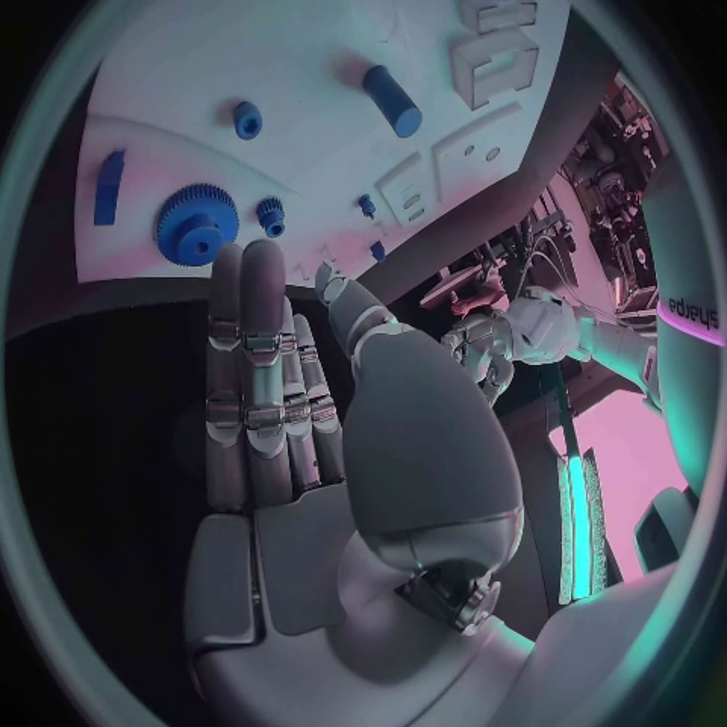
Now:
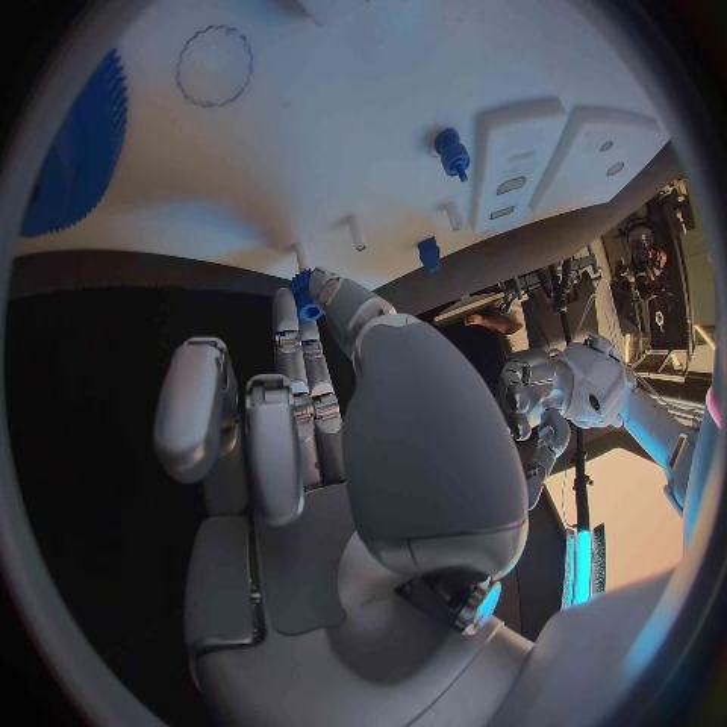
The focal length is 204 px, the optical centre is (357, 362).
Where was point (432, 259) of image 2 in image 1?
[381, 256]
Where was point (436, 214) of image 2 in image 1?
[374, 229]
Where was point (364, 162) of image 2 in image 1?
[326, 223]
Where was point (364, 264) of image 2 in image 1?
[338, 268]
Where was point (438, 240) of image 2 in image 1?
[382, 242]
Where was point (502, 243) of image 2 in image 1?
[437, 228]
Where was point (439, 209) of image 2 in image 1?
[375, 227]
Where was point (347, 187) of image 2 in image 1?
[320, 234]
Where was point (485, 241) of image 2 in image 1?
[421, 231]
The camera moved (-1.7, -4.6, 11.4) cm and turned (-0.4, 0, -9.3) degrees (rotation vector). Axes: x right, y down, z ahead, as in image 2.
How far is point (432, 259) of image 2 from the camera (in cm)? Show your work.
In image 1: (381, 256)
Lens distortion: too large to triangulate
Depth by eye ≈ 17.1 cm
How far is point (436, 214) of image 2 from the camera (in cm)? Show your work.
In image 1: (374, 229)
Lens distortion: too large to triangulate
Depth by eye ≈ 13.5 cm
